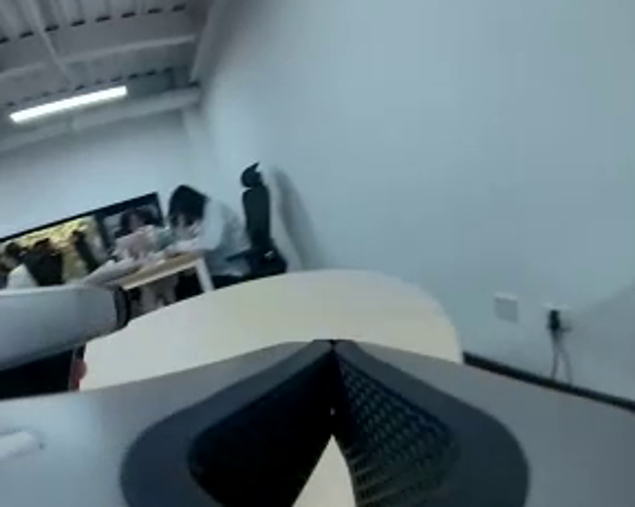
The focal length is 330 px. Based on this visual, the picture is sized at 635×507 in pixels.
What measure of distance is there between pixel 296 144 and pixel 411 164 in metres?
0.96

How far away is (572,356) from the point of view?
95.9cm

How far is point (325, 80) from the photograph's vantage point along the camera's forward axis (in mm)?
1487

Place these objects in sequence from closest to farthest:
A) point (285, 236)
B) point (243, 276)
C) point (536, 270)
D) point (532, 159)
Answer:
point (532, 159) → point (536, 270) → point (243, 276) → point (285, 236)

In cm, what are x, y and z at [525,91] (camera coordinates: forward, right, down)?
(74.3, 57.9, -42.7)

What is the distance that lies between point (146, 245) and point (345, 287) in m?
1.76

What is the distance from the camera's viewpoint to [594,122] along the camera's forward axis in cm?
62.5

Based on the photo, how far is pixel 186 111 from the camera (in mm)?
3936

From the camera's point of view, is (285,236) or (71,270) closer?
(285,236)

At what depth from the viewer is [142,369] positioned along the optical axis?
0.68 m

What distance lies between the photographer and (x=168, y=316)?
959 millimetres

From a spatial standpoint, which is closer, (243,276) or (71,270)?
(243,276)

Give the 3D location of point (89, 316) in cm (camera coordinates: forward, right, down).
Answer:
(13.6, -10.0, 3.1)

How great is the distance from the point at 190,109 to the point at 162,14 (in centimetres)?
145.4

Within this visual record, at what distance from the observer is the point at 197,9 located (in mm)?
2398

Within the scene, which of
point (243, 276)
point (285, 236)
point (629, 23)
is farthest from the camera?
point (285, 236)

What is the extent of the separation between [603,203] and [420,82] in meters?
0.71

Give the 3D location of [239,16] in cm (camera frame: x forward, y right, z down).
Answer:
(200.5, -60.5, -169.4)

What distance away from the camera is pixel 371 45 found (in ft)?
3.73

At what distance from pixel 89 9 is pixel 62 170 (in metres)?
2.09

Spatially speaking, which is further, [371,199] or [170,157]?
[170,157]

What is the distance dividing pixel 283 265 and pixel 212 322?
1671 mm

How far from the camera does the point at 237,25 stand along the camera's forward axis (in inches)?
82.17
